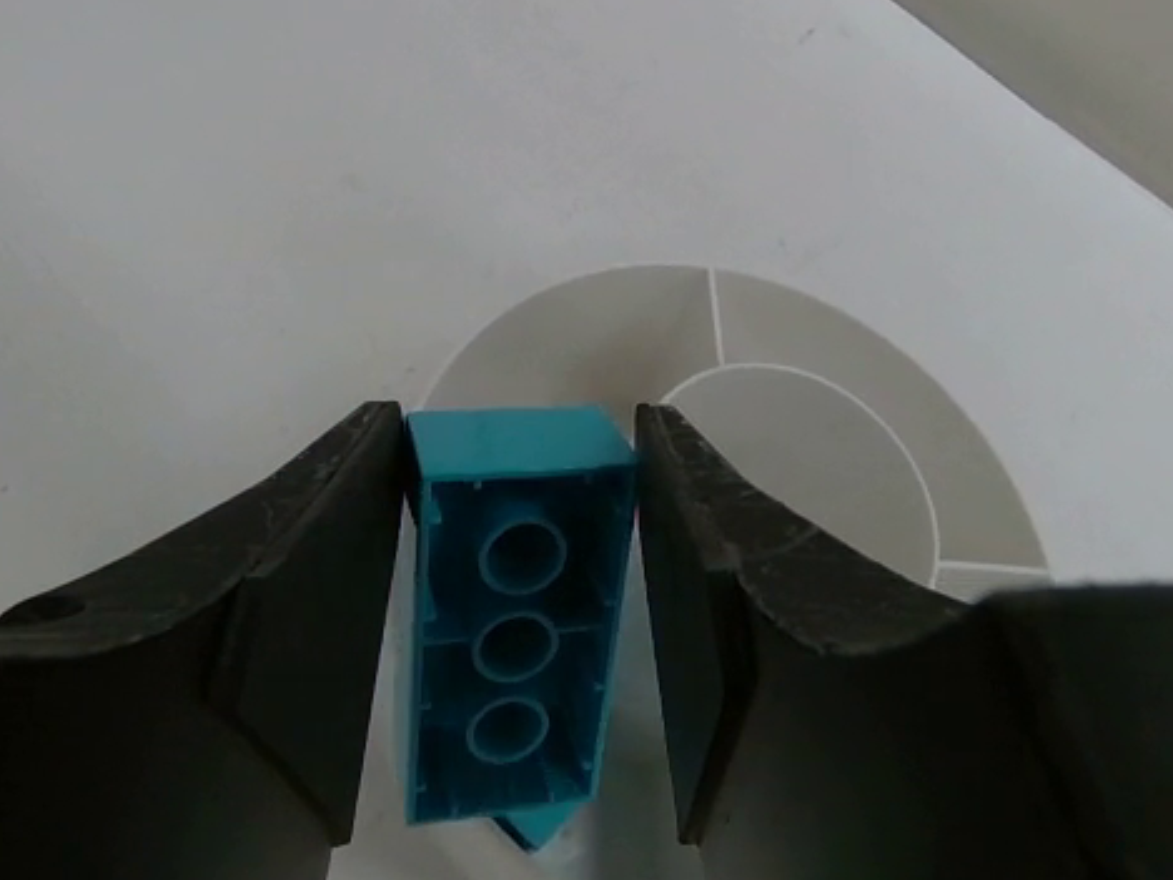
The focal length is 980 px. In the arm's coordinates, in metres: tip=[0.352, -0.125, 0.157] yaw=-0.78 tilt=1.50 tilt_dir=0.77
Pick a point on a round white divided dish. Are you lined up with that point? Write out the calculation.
Round white divided dish: pixel (808, 399)
Spot straight below the gripper: (512, 421)
Error right in the picture ~ 0.069 m
Error up in the picture ~ 0.030 m
Picture right, in the arm's axes = (cos(yaw), sin(yaw)) = (cos(-0.78), sin(-0.78)) = (0.711, -0.703)
Picture up, in the arm's axes = (-sin(yaw), cos(yaw)) = (0.703, 0.711)
Move = error right * picture right + error up * picture up = 0.069 * (0.711, -0.703) + 0.030 * (0.703, 0.711) = (0.070, -0.027) m
Goal = tip + move = (0.352, -0.125) + (0.070, -0.027) = (0.422, -0.152) m
Length of the move = sqrt(0.070**2 + (-0.027)**2) = 0.075 m
Lined up (within 0.02 m)? 0.075 >= 0.02, so no
